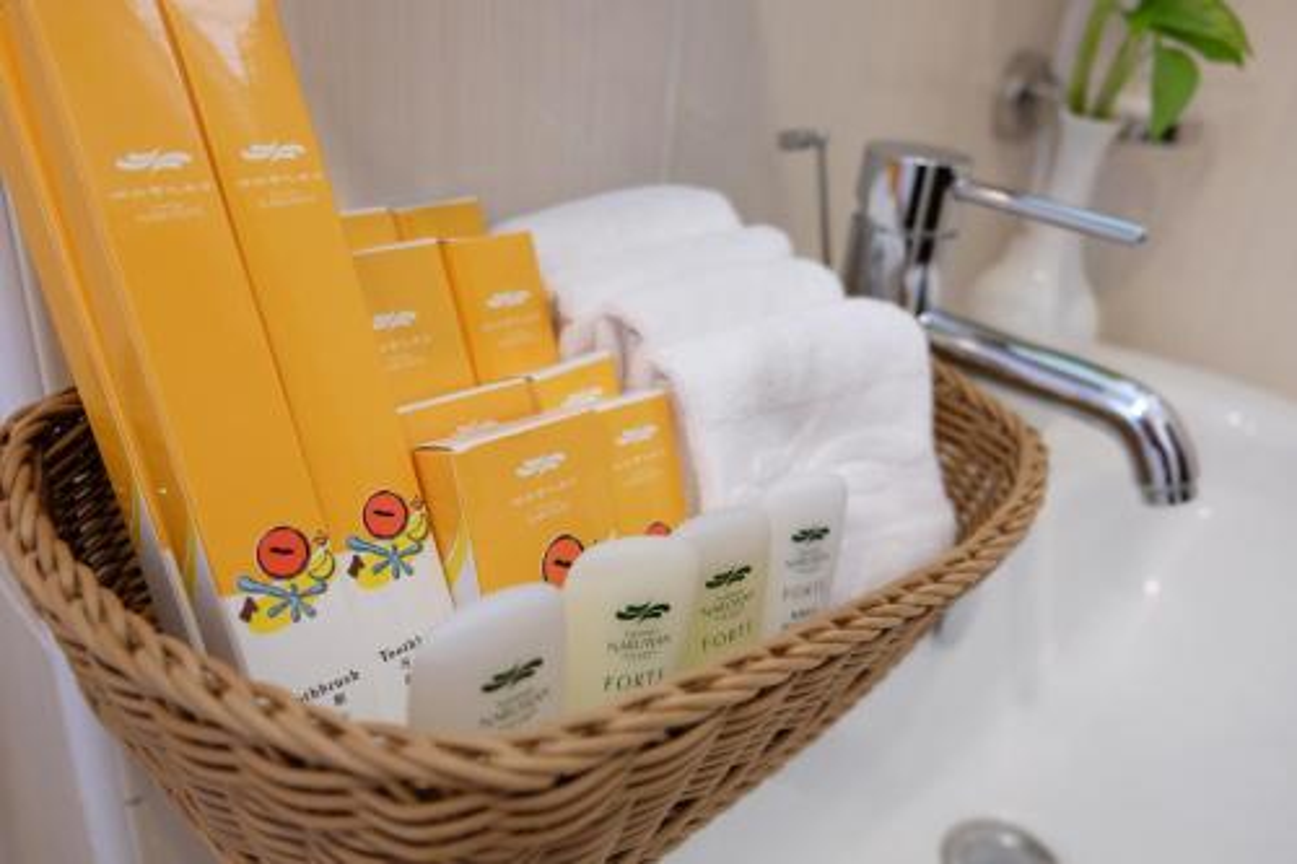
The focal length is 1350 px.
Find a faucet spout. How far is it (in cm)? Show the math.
Position in the image: (1080, 395)
Edge pixels: (929, 310), (1197, 468)
Size in the image = sqrt((1197 - 929)^2 + (468 - 310)^2) = 311 px
Physical size: about 11.4 cm
Distance from the camera = focal length * physical size / size in the image = 1350 * 11.4 / 311 = 49.5 cm
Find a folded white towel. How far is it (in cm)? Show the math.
Position in the image: (821, 426)
Edge pixels: (691, 341), (953, 522)
Size in the image = sqrt((953 - 691)^2 + (522 - 341)^2) = 318 px
Physical size: about 10.7 cm
Distance from the camera = focal length * physical size / size in the image = 1350 * 10.7 / 318 = 45.4 cm
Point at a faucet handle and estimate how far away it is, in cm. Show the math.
Position in the image: (948, 177)
Edge pixels: (862, 177), (1145, 232)
Size in the image = sqrt((1145 - 862)^2 + (232 - 177)^2) = 288 px
Physical size: about 11.5 cm
Distance from the camera = focal length * physical size / size in the image = 1350 * 11.5 / 288 = 53.9 cm
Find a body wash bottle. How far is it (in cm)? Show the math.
Position in the image: (626, 616)
Edge pixels: (582, 709), (662, 538)
Size in the image = sqrt((662 - 582)^2 + (709 - 538)^2) = 189 px
Physical size: about 5.2 cm
Distance from the camera = focal length * physical size / size in the image = 1350 * 5.2 / 189 = 37.1 cm
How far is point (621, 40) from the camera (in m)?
0.521
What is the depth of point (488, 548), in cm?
38.5
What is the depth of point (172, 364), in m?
0.350
